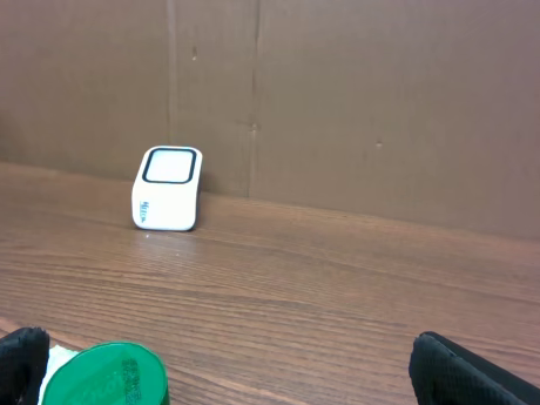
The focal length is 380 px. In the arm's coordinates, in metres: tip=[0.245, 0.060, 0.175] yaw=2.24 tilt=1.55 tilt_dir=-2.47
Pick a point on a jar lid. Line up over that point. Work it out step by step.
Jar lid: at (109, 386)
Going straight down, the gripper lands: below the picture
Gap right in the picture ≈ -0.063 m
Gap up in the picture ≈ 0.074 m
Picture right, in the arm's axes = (cos(yaw), sin(yaw)) = (cos(2.24), sin(2.24)) = (-0.620, 0.784)
Picture up, in the arm's axes = (-sin(yaw), cos(yaw)) = (-0.784, -0.620)
Move = gap right × picture right + gap up × picture up = -0.063 × (-0.620, 0.784) + 0.074 × (-0.784, -0.620) = (-0.019, -0.095) m
Target = tip + move = (0.245, 0.060) + (-0.019, -0.095) = (0.226, -0.035) m
Length of the move = √((-0.019)² + (-0.095)²) = 0.097 m
Lined up before moving (within 0.02 m)? 0.097 ≥ 0.02, so no
